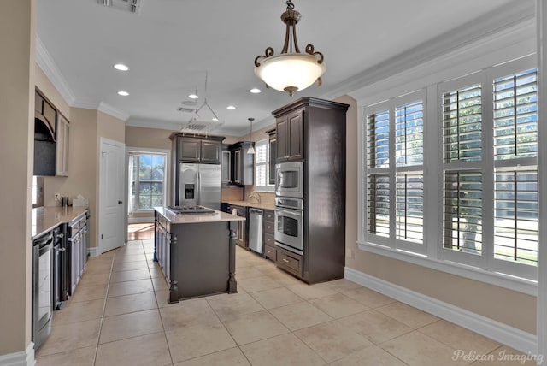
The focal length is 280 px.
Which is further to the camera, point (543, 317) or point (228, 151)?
point (228, 151)

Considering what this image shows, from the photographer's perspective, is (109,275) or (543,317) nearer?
(543,317)

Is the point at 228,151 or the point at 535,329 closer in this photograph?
the point at 535,329

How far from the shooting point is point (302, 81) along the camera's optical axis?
1.88 meters

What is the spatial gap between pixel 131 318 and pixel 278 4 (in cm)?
314

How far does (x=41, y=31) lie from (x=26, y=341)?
2712 millimetres

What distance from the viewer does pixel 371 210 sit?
3.67 meters

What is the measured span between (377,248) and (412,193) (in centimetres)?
86

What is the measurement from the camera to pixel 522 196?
226 cm

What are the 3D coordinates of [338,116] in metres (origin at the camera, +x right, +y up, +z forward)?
(0.93, 0.95, 4.02)

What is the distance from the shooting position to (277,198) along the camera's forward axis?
4430 millimetres

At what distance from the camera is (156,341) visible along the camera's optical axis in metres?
2.35

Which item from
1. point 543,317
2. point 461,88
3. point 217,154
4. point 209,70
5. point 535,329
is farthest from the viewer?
point 217,154

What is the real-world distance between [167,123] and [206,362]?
5.68 meters

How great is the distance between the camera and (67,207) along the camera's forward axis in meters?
4.56

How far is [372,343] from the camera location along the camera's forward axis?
237 cm

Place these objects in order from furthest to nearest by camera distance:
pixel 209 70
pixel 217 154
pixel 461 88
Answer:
pixel 217 154
pixel 209 70
pixel 461 88

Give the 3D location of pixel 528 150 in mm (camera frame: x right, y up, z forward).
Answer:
(2040, 256, 2250)

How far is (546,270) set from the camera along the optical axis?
1221 mm

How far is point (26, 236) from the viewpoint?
6.56 feet

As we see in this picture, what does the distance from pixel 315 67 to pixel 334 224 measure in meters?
2.61

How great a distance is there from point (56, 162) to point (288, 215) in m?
3.40

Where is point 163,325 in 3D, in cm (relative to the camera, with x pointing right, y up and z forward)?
(-103, -133, 263)
